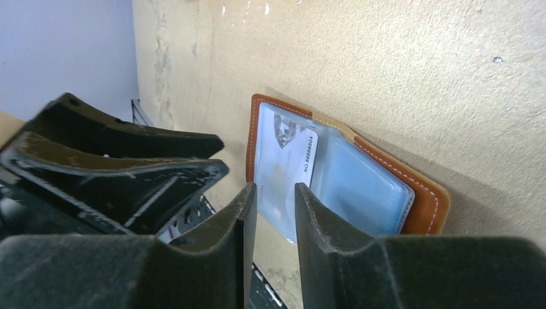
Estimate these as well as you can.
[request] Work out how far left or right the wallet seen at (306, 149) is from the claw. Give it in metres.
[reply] 0.019 metres to the right
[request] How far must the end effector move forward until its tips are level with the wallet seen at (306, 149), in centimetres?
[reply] Roughly 3.0 centimetres
